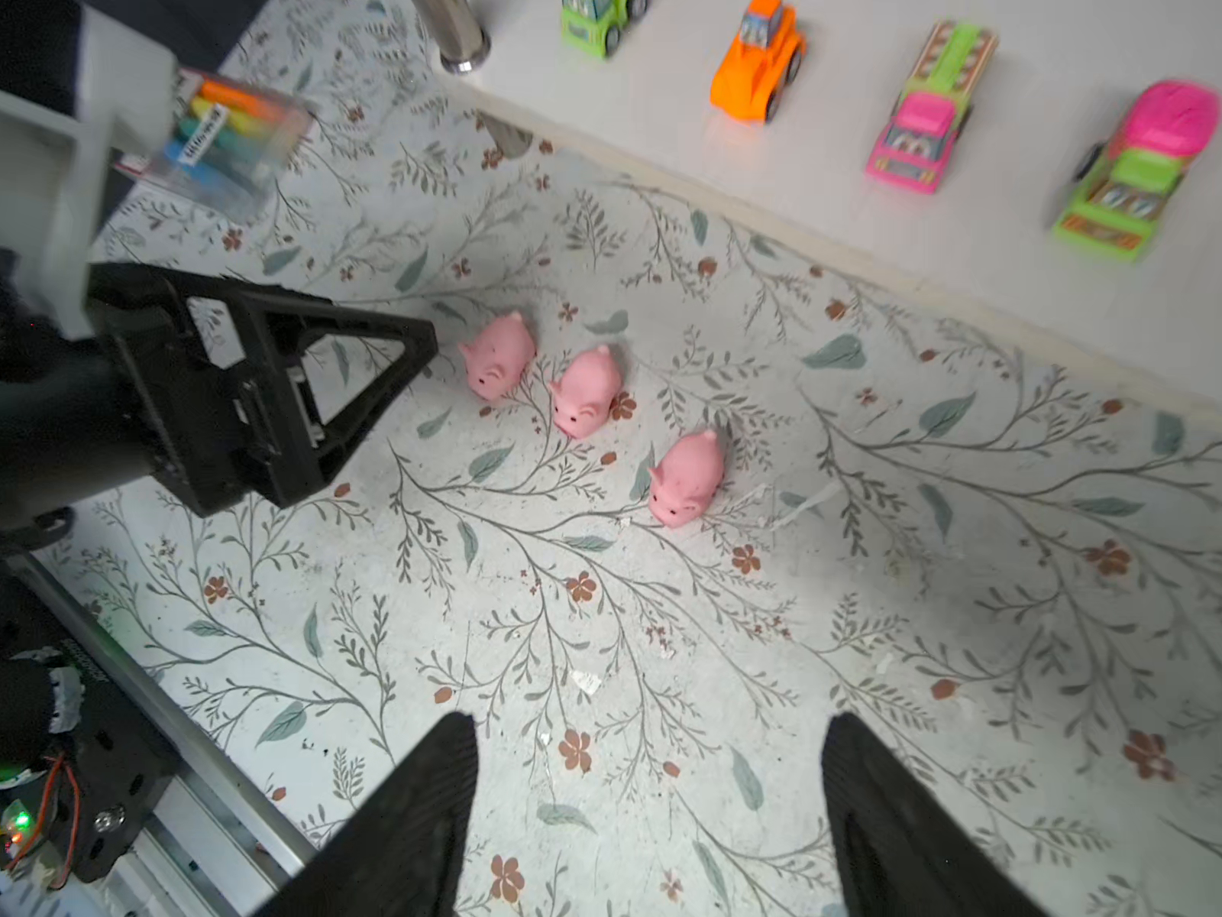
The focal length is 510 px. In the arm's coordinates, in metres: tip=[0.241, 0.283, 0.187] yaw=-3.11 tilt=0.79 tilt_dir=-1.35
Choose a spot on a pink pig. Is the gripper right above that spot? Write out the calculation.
Pink pig: at (690, 469)
Where the gripper would land: (712, 665)
Offset right in the image ≈ -0.005 m
Offset up in the image ≈ 0.086 m
Image right, in the arm's axes = (cos(yaw), sin(yaw)) = (cos(-3.11), sin(-3.11)) = (-1.000, -0.032)
Image up, in the arm's axes = (-sin(yaw), cos(yaw)) = (0.032, -1.000)
Move = offset right × image right + offset up × image up = -0.005 × (-1.000, -0.032) + 0.086 × (0.032, -1.000) = (0.008, -0.086) m
New position = tip + move = (0.241, 0.283) + (0.008, -0.086) = (0.249, 0.197) m
Distance to move = √(0.008² + (-0.086)²) = 0.086 m
Lined up (within 0.02 m)? 0.086 ≥ 0.02, so no
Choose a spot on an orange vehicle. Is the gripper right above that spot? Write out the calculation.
Orange vehicle: at (761, 65)
Where the gripper would land: (712, 665)
Offset right in the image ≈ 0.040 m
Offset up in the image ≈ 0.237 m
Image right, in the arm's axes = (cos(yaw), sin(yaw)) = (cos(-3.11), sin(-3.11)) = (-1.000, -0.032)
Image up, in the arm's axes = (-sin(yaw), cos(yaw)) = (0.032, -1.000)
Move = offset right × image right + offset up × image up = 0.040 × (-1.000, -0.032) + 0.237 × (0.032, -1.000) = (-0.032, -0.238) m
New position = tip + move = (0.241, 0.283) + (-0.032, -0.238) = (0.209, 0.045) m
Distance to move = √((-0.032)² + (-0.238)²) = 0.240 m
Lined up (within 0.02 m)? 0.240 ≥ 0.02, so no
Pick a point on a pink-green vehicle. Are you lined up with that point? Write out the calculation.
Pink-green vehicle: at (909, 157)
Where the gripper would land: (712, 665)
Offset right in the image ≈ 0.095 m
Offset up in the image ≈ 0.186 m
Image right, in the arm's axes = (cos(yaw), sin(yaw)) = (cos(-3.11), sin(-3.11)) = (-1.000, -0.032)
Image up, in the arm's axes = (-sin(yaw), cos(yaw)) = (0.032, -1.000)
Move = offset right × image right + offset up × image up = 0.095 × (-1.000, -0.032) + 0.186 × (0.032, -1.000) = (-0.089, -0.189) m
New position = tip + move = (0.241, 0.283) + (-0.089, -0.189) = (0.152, 0.094) m
Distance to move = √((-0.089)² + (-0.189)²) = 0.209 m
Lined up (within 0.02 m)? 0.209 ≥ 0.02, so no
